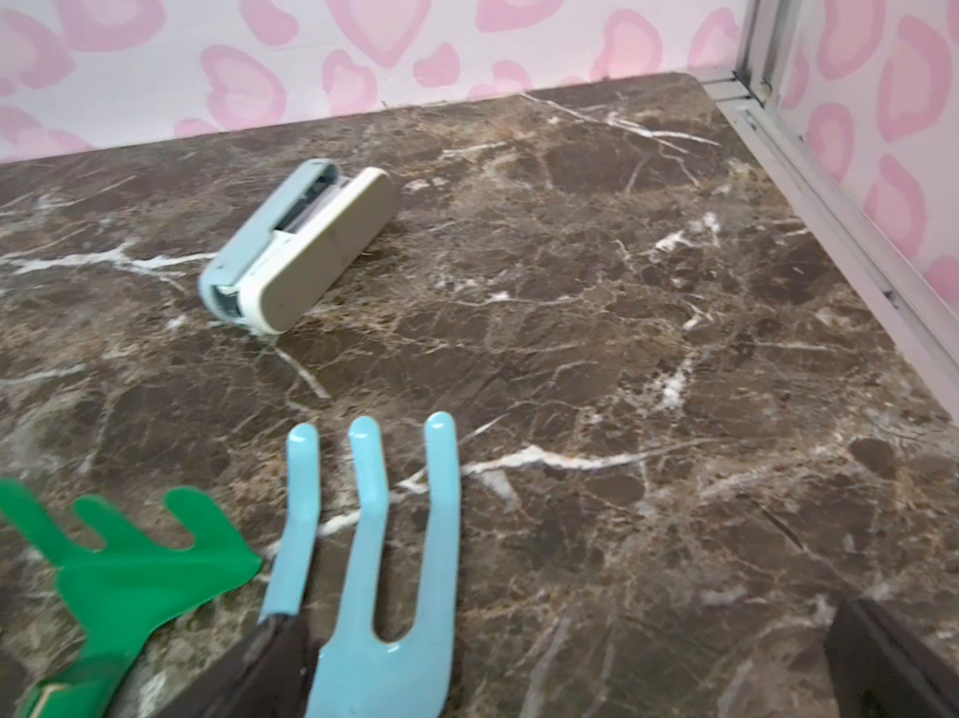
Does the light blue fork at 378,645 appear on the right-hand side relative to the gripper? Nope.
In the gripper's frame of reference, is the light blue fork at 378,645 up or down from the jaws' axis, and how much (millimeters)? 62 mm down.
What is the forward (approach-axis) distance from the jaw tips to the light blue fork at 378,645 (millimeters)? 44 mm.
